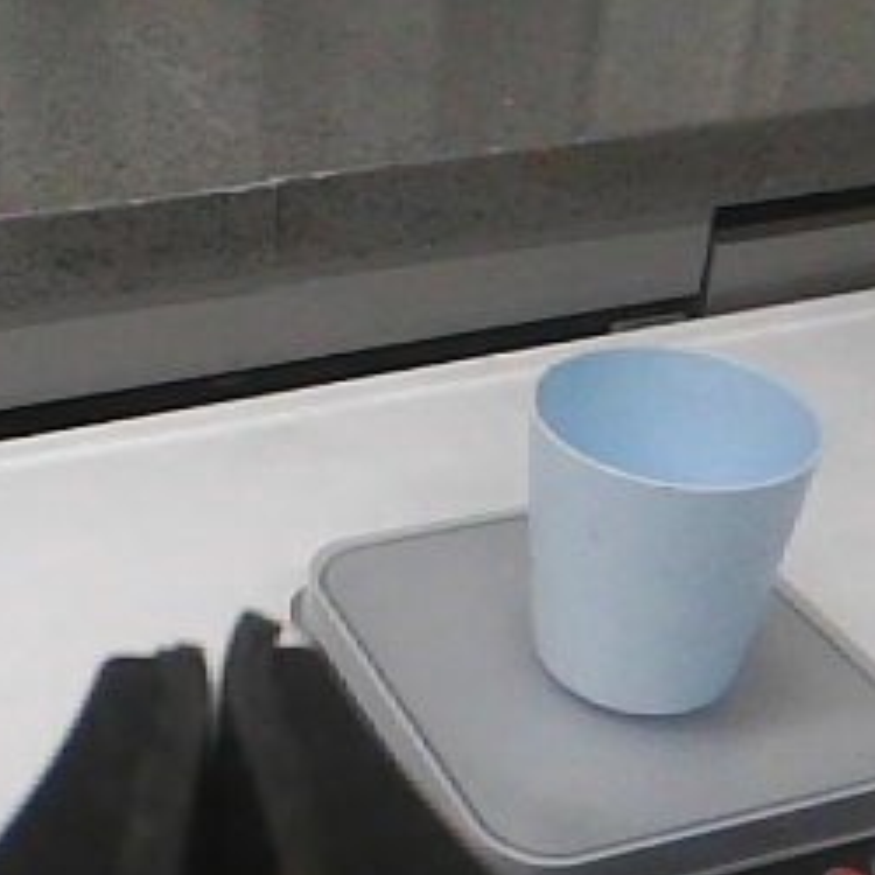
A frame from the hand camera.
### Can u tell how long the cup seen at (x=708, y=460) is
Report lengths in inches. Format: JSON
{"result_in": 4.0}

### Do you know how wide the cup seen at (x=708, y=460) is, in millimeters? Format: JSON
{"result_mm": 67}

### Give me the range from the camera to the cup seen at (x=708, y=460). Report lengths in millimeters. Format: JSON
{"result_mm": 485}

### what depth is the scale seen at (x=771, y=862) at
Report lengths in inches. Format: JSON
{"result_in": 17.7}

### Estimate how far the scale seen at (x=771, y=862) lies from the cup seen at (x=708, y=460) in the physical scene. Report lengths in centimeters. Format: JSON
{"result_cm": 10.9}

